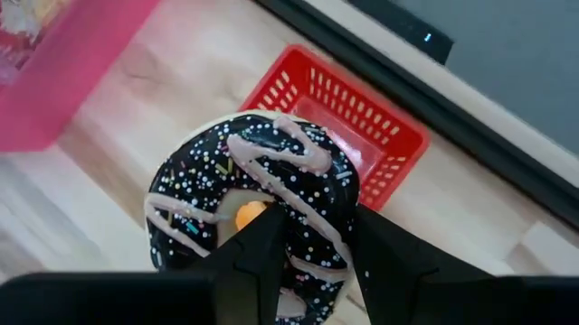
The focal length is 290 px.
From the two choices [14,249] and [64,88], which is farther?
[14,249]

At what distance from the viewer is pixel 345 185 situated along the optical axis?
0.316ft

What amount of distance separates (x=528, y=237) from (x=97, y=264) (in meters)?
0.37

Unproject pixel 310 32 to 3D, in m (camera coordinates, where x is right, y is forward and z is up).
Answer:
(0.018, 0.245, 0.111)

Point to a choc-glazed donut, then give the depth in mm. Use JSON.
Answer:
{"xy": [258, 203], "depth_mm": 102}

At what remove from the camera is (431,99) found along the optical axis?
0.22m

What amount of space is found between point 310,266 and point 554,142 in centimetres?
23.0

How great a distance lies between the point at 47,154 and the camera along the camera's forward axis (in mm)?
297

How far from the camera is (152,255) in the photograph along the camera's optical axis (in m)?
0.11

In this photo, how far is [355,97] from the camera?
20.0cm

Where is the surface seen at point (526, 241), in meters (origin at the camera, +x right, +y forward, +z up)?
(0.177, 0.217, -0.058)

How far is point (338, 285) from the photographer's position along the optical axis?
0.10 metres

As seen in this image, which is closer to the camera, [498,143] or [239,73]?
[498,143]

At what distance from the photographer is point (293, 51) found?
7.85 inches

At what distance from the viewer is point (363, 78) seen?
0.24m

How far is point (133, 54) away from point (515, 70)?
336mm

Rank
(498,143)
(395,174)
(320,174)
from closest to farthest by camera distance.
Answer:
(320,174) < (395,174) < (498,143)

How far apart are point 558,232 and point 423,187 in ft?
0.32
